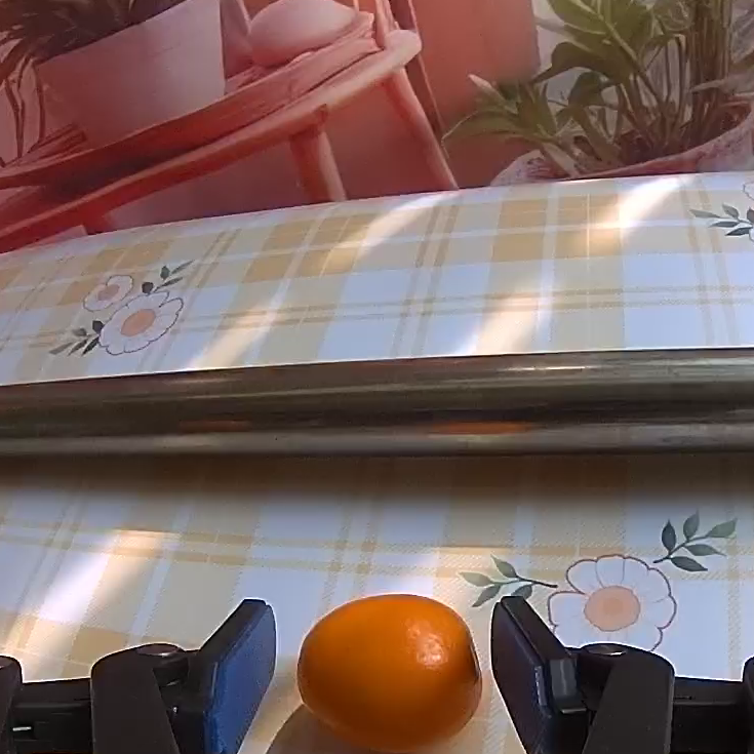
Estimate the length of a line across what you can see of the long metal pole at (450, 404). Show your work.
Actual span: about 2.5 cm
Endpoints: (450, 358), (451, 452)
Span in pixels = sqrt((451 - 450)^2 + (452 - 358)^2) = 94 px
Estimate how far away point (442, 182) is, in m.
0.662
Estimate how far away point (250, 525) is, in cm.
22.3
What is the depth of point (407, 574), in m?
0.199
